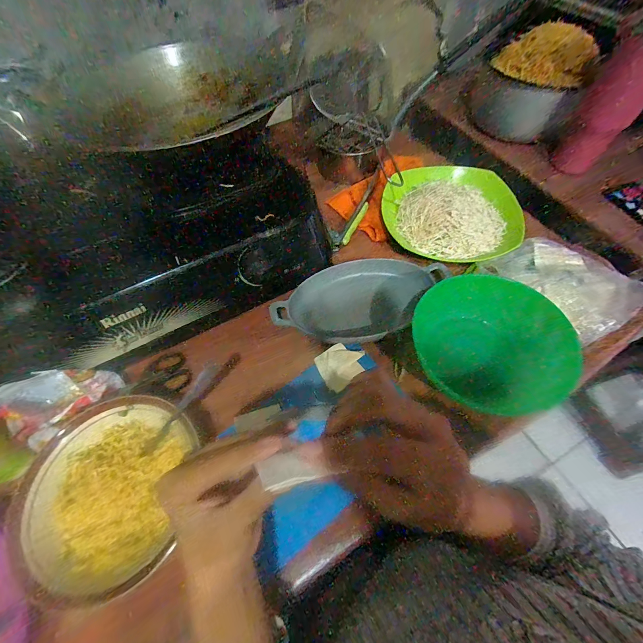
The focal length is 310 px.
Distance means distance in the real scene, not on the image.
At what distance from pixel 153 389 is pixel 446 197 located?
523mm

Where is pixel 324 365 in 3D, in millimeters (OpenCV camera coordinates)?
(4, 57, 396)

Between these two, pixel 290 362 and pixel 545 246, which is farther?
pixel 545 246

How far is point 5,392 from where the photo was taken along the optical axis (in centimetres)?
33.7

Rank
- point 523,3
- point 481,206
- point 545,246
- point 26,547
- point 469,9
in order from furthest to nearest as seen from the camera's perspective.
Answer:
point 469,9 > point 523,3 > point 481,206 > point 545,246 > point 26,547

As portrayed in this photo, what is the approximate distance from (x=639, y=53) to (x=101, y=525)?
95.1cm

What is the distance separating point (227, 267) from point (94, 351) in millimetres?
200

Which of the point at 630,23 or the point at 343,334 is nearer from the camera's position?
the point at 343,334

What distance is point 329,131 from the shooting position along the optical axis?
1.871 feet

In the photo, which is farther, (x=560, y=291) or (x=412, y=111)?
(x=412, y=111)

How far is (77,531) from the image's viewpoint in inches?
11.83

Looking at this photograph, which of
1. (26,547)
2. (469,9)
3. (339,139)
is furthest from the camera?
(469,9)

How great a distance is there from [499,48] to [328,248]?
627mm

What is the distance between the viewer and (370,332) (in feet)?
1.388

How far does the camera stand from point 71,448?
33.1 cm

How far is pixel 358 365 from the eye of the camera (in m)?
0.396

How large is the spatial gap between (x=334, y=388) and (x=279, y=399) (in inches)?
2.78

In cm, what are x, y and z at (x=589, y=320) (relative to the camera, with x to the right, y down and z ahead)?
(33.6, -0.2, 38.5)

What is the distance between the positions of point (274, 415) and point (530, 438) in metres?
0.476

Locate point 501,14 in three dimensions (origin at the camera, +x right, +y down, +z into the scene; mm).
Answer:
(396, -673, 674)

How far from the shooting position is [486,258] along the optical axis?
17.99 inches

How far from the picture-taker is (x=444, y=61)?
0.775 m

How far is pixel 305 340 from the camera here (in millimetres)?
422
